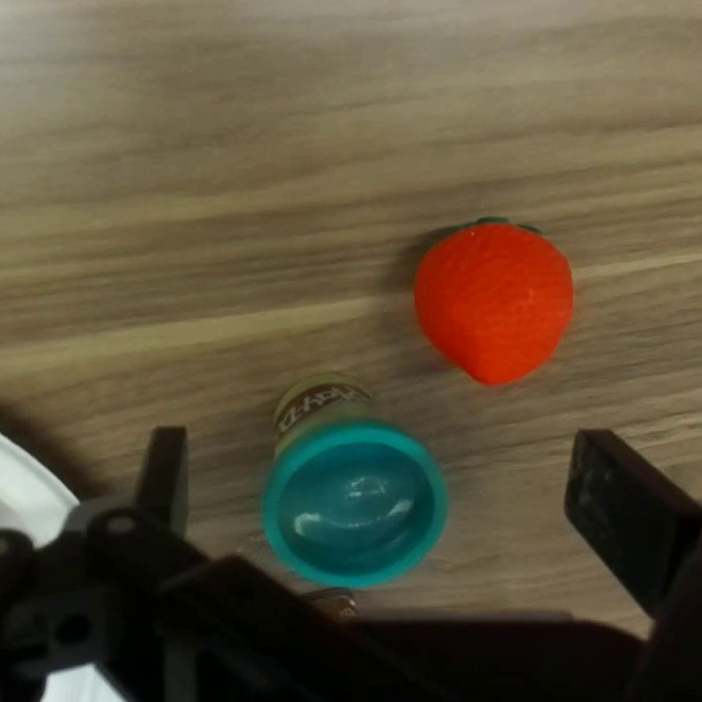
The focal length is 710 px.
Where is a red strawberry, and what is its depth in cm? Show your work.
Position in the image: (491, 274)
Edge pixels: (439, 241), (551, 353)
Span in the image = sqrt((551 - 439)**2 + (353 - 241)**2) = 158 px
Real span ~ 4.4 cm
Depth = focal length * real span / span in the image = 710 * 4.4 / 158 = 19.8 cm
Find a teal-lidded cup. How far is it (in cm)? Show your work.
Position in the image: (353, 510)
Edge pixels: (276, 555), (399, 429)
Span in the image = sqrt((399 - 276)**2 + (555 - 429)**2) = 176 px
Real span ~ 5.0 cm
Depth = focal length * real span / span in the image = 710 * 5.0 / 176 = 20.2 cm
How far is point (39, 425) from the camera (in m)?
0.24
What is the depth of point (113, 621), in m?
0.11
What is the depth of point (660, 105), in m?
0.21
